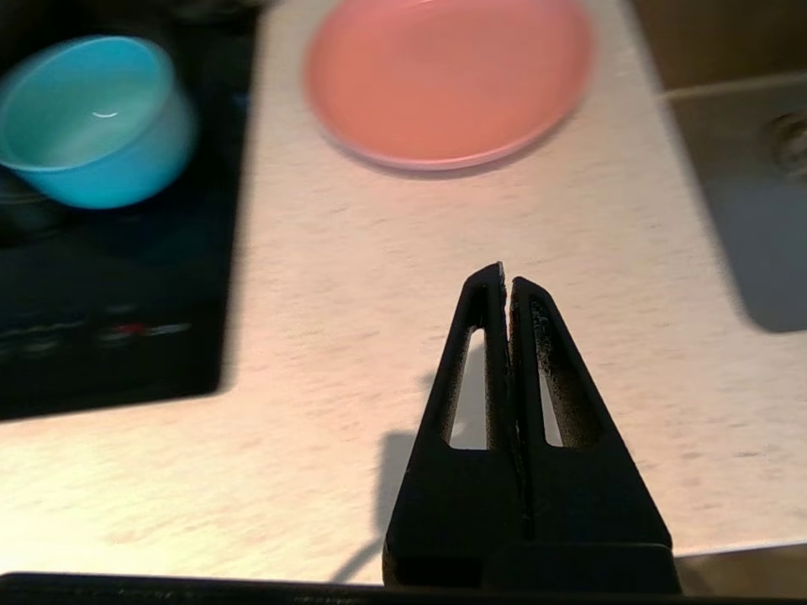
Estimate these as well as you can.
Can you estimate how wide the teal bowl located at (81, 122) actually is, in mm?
approximately 115 millimeters
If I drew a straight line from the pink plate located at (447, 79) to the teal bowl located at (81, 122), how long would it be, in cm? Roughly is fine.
approximately 26 centimeters
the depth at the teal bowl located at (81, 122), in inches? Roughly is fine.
approximately 15 inches
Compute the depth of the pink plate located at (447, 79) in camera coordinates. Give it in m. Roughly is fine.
approximately 0.40 meters
